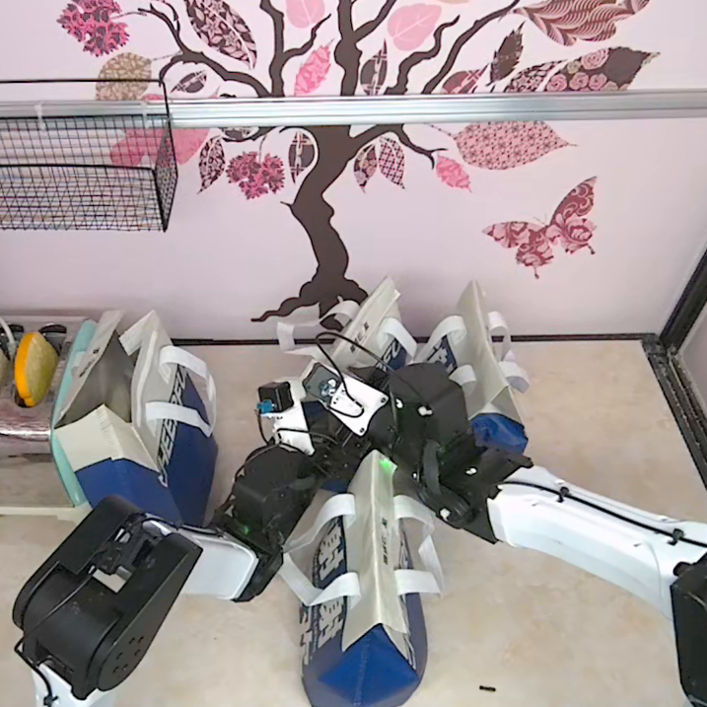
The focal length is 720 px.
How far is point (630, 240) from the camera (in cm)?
112.9
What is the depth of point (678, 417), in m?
1.149
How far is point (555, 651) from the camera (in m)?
0.895
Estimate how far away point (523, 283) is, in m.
1.180
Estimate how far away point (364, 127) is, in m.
0.995
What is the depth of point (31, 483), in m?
0.956
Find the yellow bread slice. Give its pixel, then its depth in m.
(35, 358), 0.949 m
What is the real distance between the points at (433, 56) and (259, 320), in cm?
50.6
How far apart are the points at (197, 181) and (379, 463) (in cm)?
54.4
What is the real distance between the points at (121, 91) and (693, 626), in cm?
88.6
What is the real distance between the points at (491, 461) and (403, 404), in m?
0.100
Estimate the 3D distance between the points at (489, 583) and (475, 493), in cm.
36.7
